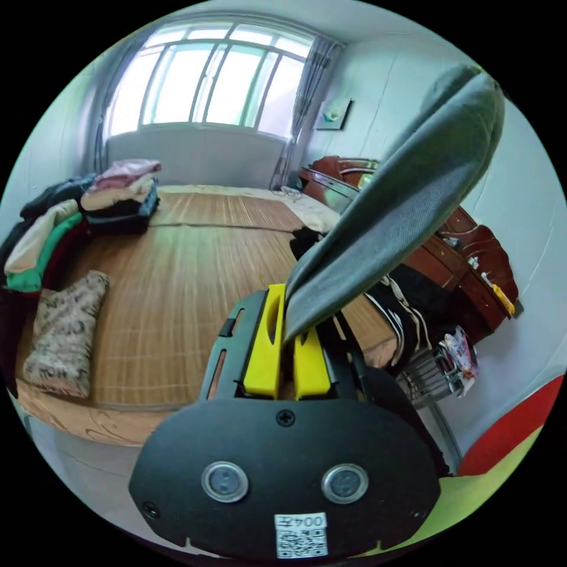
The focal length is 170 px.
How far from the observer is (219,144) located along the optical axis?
160.9cm

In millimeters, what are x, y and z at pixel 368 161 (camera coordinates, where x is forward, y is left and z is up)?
(1257, -823, 1276)

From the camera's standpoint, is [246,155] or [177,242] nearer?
[177,242]

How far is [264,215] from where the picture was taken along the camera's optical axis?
1096 millimetres

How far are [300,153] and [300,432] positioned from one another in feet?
9.728

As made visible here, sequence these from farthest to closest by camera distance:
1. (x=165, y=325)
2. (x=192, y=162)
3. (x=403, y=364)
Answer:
(x=192, y=162)
(x=403, y=364)
(x=165, y=325)

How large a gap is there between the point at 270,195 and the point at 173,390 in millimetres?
1757

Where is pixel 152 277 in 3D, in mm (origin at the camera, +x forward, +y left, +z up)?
(454, 455, 39)

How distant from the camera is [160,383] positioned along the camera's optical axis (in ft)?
0.848

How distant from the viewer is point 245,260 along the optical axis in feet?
2.167

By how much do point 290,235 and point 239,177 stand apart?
180.4cm

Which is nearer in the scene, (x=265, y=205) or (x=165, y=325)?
(x=165, y=325)

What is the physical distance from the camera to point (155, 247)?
0.560 metres

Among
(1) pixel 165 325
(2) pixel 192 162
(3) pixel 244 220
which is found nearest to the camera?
(1) pixel 165 325

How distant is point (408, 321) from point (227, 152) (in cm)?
264.8

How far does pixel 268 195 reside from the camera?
154.8 centimetres

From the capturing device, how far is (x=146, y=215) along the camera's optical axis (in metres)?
0.580

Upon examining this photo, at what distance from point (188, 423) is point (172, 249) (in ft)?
2.387

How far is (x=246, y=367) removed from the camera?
6.8 centimetres

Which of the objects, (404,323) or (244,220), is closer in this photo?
(404,323)

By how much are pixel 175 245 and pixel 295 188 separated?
1.933 m

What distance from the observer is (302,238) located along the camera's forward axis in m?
0.843

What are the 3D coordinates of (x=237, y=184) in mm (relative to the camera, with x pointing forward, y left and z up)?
(2070, 703, 1503)
